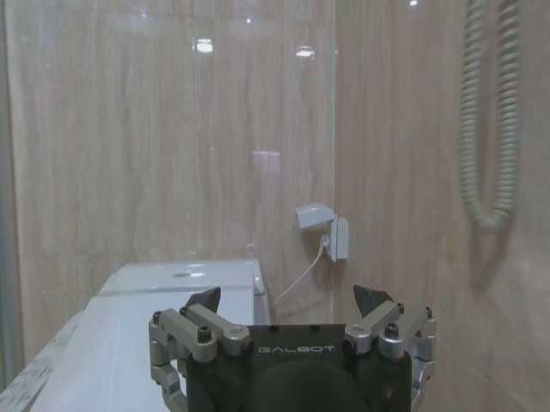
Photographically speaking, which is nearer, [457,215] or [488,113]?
[488,113]

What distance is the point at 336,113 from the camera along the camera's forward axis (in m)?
0.97

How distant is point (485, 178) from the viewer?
33.7 centimetres

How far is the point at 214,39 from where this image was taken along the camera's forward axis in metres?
0.94

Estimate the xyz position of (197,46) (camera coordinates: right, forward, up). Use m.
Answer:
(-0.271, 0.935, 0.412)

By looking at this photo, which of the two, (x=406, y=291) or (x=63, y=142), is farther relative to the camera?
(x=63, y=142)

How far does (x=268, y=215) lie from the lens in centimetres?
98.1

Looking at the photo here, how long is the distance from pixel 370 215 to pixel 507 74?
419 millimetres

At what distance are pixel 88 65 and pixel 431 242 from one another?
1054 mm

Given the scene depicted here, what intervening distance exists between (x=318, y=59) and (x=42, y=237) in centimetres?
102.2

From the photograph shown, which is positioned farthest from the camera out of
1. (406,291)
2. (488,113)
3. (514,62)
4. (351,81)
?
(351,81)

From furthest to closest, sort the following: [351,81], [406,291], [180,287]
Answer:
[351,81] → [180,287] → [406,291]

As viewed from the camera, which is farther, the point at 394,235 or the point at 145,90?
the point at 145,90

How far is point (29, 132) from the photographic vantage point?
34.46 inches

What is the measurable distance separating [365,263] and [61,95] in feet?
3.35

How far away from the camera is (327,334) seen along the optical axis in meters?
0.13

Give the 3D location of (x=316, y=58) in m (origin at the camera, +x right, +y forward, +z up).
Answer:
(0.140, 0.980, 0.399)

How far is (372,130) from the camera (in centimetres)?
69.5

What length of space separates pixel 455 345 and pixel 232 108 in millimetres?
807

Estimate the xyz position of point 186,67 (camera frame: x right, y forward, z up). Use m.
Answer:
(-0.308, 0.933, 0.359)

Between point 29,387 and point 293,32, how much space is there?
999 millimetres

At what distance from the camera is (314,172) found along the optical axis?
39.12 inches

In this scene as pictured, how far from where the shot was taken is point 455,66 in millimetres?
410
